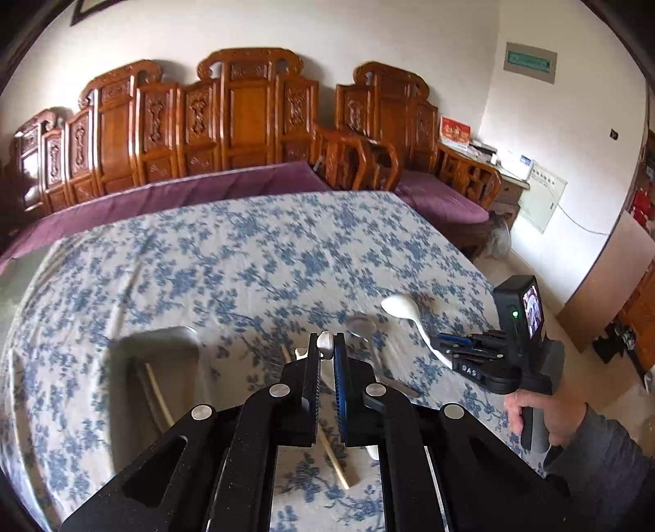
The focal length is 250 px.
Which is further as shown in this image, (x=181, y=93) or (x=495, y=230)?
(x=495, y=230)

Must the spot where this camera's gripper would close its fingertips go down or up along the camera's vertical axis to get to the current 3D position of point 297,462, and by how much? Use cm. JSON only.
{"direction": "down", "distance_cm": 15.3}

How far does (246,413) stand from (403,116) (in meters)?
1.596

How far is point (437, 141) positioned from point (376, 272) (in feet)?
4.567

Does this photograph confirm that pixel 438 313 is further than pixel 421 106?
No

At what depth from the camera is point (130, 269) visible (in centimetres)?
36.7

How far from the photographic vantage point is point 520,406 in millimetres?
192

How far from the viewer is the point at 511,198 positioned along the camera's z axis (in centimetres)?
127.3

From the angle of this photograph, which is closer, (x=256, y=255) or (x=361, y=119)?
(x=256, y=255)

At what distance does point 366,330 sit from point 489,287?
1.032 ft

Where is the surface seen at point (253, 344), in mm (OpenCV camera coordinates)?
(-95, 85, 306)

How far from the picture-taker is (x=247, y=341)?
309 millimetres

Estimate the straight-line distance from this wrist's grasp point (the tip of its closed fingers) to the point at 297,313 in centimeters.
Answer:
22.8

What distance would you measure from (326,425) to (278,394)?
20.7 centimetres

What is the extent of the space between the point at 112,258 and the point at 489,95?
2.366 m

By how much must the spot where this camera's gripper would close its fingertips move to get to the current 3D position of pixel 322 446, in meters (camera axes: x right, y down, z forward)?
(-0.005, 0.142, 0.092)

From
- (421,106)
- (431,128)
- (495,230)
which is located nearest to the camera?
(421,106)

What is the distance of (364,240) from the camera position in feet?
1.702

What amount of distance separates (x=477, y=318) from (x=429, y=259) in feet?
0.554

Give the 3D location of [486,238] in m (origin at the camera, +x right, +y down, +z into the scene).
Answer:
(0.870, -0.220, 1.166)

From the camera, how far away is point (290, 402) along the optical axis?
76 millimetres

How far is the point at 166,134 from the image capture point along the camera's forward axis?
2.840 ft

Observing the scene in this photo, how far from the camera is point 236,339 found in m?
0.309

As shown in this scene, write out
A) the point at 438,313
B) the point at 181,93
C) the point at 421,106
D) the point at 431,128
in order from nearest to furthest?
the point at 438,313
the point at 181,93
the point at 421,106
the point at 431,128

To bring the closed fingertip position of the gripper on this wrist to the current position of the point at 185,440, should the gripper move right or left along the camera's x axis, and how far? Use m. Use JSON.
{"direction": "left", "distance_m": 0.039}

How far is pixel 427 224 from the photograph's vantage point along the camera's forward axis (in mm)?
623

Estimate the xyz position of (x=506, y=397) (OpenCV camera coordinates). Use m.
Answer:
(0.209, 0.138, 0.215)
